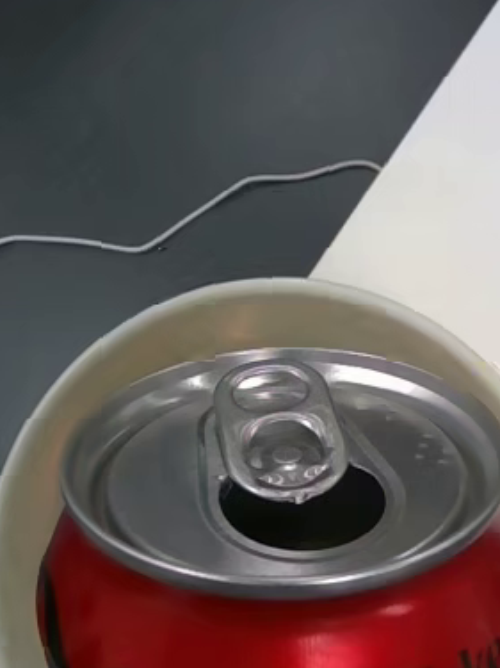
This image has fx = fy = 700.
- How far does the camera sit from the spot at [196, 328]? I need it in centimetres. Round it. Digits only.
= 28
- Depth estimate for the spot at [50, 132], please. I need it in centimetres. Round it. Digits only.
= 144
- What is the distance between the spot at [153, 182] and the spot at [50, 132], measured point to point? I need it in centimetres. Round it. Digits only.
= 23
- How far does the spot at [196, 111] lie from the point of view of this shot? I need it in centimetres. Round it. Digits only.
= 143
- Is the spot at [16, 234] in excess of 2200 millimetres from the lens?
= No.
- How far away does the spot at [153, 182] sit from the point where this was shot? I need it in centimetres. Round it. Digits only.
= 139
